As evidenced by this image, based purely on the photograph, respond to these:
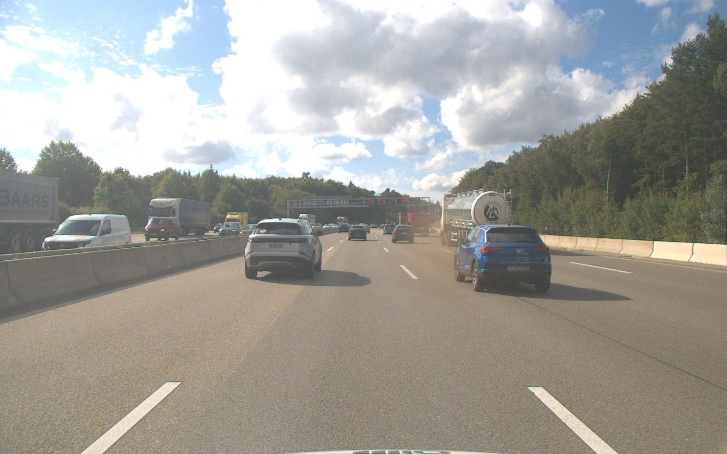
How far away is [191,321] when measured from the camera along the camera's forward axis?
31.6 ft

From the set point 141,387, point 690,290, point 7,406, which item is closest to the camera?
point 7,406

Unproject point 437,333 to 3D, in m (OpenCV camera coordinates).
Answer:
(0.99, 1.52, 8.88)

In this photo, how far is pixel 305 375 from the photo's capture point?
6287 mm

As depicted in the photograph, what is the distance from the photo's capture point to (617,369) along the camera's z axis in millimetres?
6599

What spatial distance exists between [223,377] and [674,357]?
524 cm

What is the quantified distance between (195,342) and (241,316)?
2345 mm

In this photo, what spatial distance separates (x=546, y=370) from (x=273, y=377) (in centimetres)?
288

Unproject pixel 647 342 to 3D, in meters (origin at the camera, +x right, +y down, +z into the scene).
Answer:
(3.72, 1.52, 8.17)

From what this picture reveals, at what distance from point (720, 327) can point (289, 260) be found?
930 centimetres

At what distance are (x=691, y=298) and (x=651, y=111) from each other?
71.2m

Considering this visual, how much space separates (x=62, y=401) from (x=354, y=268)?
1653 cm

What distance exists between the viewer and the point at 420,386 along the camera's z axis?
19.2 ft

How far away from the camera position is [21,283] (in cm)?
1126

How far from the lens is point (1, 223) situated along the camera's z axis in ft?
90.3

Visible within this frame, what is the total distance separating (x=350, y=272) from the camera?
19841mm

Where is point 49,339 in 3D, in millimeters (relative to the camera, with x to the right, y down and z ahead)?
(-4178, 1446, 7973)

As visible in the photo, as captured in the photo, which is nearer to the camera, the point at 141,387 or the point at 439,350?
the point at 141,387

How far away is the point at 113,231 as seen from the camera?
75.4 feet

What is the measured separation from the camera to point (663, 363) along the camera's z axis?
699 centimetres

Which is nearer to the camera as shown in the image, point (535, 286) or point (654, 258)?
point (535, 286)

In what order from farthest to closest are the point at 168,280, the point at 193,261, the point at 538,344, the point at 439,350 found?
the point at 193,261
the point at 168,280
the point at 538,344
the point at 439,350

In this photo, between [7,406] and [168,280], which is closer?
[7,406]
